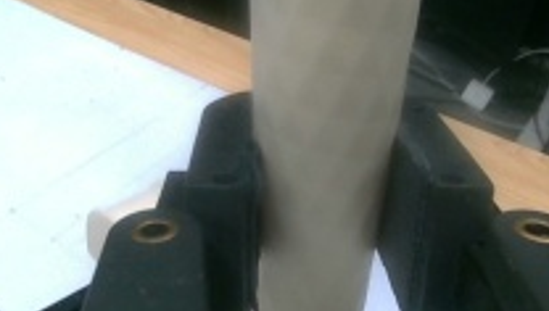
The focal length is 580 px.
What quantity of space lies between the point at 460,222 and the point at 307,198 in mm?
22

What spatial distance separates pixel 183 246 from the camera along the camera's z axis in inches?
2.73

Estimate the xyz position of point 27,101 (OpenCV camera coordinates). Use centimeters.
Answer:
(-15.2, -3.3, 35.0)

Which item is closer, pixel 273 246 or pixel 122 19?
pixel 273 246

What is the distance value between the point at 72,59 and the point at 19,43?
0.046 meters

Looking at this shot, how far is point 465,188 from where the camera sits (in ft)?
0.246

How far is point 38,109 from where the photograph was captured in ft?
1.129

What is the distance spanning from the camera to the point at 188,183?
0.077 metres

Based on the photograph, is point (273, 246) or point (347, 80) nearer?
point (347, 80)

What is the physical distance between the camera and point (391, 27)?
0.071 metres

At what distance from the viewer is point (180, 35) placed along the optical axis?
464 millimetres

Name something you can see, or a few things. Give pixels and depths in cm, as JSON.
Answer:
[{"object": "red-tipped upright handle", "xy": [331, 75], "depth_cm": 7.3}]

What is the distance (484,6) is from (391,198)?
1634 millimetres

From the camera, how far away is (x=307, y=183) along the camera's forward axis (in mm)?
84

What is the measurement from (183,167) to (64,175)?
6.2cm

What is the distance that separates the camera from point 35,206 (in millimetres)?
281

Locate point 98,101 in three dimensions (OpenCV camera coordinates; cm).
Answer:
(-11.0, -3.4, 35.6)

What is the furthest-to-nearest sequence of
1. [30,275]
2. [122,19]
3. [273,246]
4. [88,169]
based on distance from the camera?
1. [122,19]
2. [88,169]
3. [30,275]
4. [273,246]
